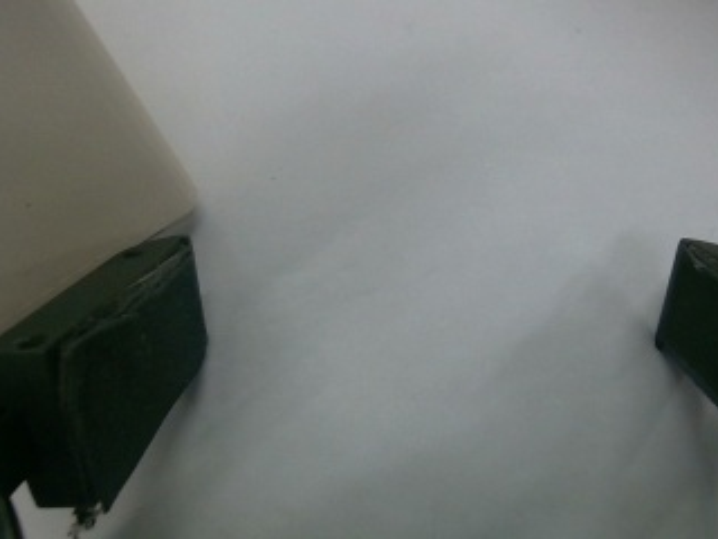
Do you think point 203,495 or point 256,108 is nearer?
point 203,495

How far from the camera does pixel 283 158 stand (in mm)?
115

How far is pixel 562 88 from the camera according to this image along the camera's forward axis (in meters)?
0.120

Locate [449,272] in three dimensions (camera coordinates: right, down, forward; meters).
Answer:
(0.019, 0.001, 0.102)

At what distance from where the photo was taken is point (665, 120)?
0.379 ft

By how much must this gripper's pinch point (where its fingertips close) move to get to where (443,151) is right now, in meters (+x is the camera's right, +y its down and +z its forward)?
(0.001, -0.030, 0.004)

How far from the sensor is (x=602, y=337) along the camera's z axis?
9.5cm

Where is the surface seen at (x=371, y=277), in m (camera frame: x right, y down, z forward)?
(0.003, 0.002, 0.102)

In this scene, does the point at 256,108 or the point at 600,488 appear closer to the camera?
the point at 600,488

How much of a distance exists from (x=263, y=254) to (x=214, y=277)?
0.011 m

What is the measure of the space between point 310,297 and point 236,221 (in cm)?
2.5

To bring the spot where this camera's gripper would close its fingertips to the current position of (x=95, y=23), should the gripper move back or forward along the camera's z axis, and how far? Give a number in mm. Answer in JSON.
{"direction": "forward", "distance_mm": 23}

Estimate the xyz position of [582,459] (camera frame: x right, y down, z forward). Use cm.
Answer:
(4.1, 3.5, 8.6)

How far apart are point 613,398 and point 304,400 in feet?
0.195

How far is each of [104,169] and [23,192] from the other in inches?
0.48

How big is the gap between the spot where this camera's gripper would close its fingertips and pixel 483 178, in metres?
0.025

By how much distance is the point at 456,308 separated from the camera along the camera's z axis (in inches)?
3.87

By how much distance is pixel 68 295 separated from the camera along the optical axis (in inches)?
2.67

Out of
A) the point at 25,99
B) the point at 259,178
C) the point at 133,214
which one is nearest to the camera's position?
the point at 25,99

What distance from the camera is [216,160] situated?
11.5 cm

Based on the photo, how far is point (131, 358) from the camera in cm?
6.7

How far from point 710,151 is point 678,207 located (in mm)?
20

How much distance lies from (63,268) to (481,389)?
0.079m

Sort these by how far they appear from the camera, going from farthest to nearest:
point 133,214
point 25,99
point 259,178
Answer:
point 259,178
point 133,214
point 25,99

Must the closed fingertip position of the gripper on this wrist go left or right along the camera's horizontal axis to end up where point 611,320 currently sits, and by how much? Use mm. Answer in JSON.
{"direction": "right", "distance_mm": 33}

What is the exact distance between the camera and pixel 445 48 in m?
0.127

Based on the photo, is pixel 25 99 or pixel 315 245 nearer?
pixel 25 99
